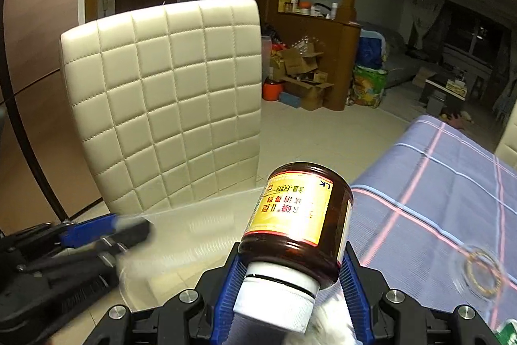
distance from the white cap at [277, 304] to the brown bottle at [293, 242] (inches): 0.9
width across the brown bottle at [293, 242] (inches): 1.6
